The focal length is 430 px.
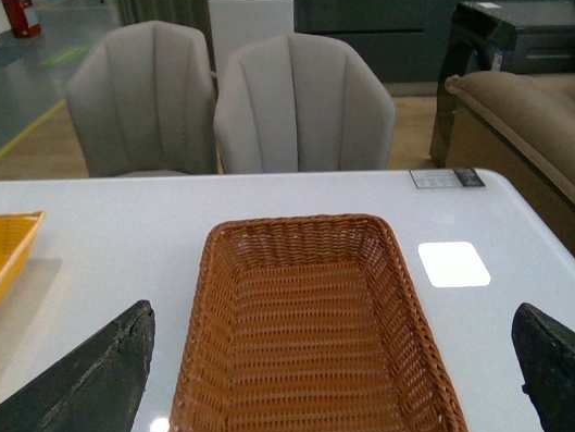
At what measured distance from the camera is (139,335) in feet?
0.295

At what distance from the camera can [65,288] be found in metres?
0.604

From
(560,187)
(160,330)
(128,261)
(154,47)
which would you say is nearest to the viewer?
(160,330)

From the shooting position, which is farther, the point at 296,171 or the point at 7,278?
the point at 296,171

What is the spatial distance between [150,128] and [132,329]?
1.416 m

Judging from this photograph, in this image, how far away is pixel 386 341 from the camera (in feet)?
1.597

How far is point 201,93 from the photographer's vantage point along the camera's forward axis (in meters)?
1.258

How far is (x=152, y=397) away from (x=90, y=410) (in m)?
0.424

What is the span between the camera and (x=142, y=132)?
4.639 feet

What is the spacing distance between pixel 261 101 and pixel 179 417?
88.9 centimetres

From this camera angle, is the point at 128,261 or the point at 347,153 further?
the point at 347,153

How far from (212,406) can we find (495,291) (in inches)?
15.74

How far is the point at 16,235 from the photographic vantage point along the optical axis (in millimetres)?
643

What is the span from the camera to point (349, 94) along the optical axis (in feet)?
3.675

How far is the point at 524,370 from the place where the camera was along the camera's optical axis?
93 millimetres

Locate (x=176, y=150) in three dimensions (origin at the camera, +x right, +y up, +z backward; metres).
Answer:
(-0.358, 0.211, -1.407)

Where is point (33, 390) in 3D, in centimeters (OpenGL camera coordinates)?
(-4.1, -2.8, -7.0)

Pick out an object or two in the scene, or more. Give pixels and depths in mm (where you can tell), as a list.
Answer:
- basket (314, 332): 511 mm
- table (125, 224)
